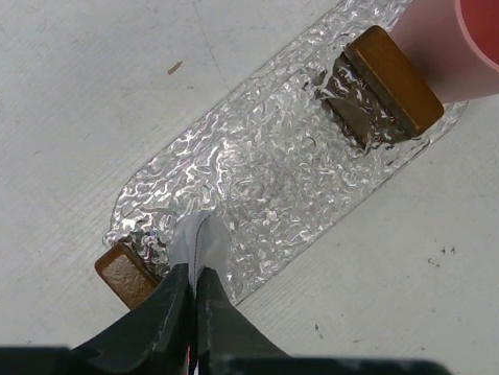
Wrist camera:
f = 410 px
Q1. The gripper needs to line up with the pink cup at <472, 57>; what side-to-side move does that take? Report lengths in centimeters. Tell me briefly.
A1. Around 12.3cm right.

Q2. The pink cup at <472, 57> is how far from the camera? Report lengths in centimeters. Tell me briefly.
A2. Around 18.4cm.

